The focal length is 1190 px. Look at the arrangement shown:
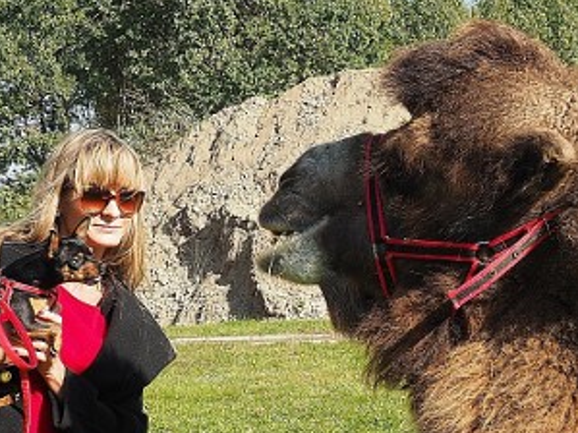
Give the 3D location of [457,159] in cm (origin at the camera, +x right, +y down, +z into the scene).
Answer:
(40, -14, 283)

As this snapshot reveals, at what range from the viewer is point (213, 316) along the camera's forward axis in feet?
76.1

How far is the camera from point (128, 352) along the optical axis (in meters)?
3.21

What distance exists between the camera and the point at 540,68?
2.87 m

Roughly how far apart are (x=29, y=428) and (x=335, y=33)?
125 feet

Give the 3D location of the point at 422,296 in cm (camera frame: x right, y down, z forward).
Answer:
(32, 19, 286)

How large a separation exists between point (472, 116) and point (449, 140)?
8cm

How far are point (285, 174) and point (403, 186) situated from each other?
349 mm

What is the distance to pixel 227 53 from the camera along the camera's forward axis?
132 ft

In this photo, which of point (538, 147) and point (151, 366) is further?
point (151, 366)

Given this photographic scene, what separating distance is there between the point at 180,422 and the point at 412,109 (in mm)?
9109

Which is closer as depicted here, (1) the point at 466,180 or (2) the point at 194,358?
(1) the point at 466,180

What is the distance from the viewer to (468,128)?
2799 mm

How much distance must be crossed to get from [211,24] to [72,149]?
3818 centimetres

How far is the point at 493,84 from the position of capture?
9.26 ft

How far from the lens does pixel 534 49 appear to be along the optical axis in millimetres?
2896

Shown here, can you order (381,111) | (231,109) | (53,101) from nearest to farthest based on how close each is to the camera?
(381,111), (231,109), (53,101)

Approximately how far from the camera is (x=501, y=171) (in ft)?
9.01

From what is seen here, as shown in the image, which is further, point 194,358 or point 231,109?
point 231,109

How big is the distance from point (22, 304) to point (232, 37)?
3827cm

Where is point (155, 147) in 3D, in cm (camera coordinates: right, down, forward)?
(-383, -196, 3504)

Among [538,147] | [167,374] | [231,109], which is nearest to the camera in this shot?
[538,147]

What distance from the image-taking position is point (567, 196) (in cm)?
267
